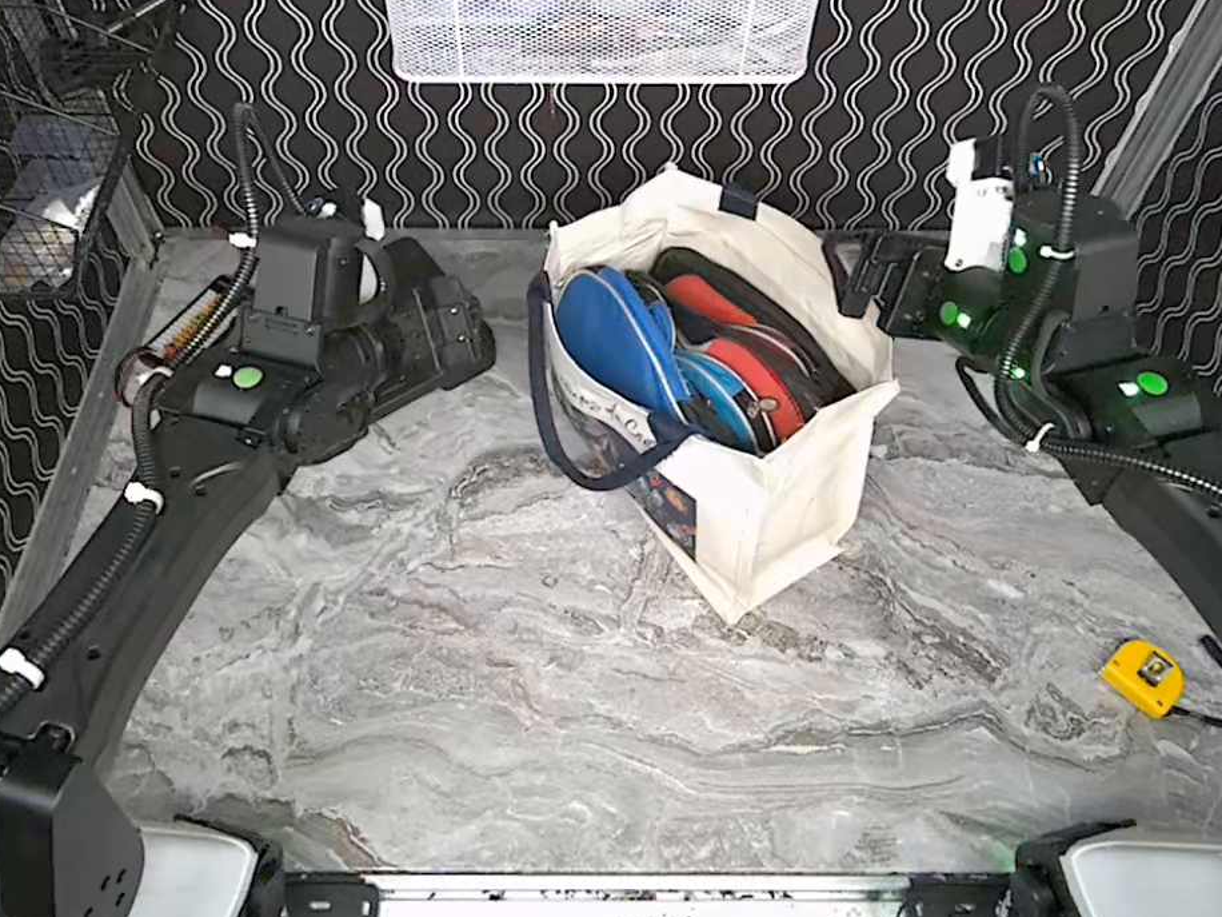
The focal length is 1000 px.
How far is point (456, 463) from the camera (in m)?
1.026
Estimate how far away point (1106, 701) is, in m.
0.875
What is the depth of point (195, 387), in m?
0.555
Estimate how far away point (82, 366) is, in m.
1.134
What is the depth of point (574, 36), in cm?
90.1
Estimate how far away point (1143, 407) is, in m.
0.533
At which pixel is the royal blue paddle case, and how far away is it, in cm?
(610, 317), 85.9 cm
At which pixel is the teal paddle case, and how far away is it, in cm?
(719, 410), 84.8 cm
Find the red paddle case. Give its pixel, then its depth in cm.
(781, 359), 88.3 cm
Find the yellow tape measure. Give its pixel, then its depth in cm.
(1137, 677), 85.3 cm
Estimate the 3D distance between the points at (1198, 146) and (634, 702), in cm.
83.9
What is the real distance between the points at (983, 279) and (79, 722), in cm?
57.6
